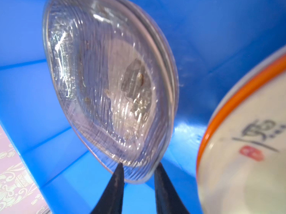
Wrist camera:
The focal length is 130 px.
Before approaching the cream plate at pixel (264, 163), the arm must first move six centimetres right and four centimetres up.
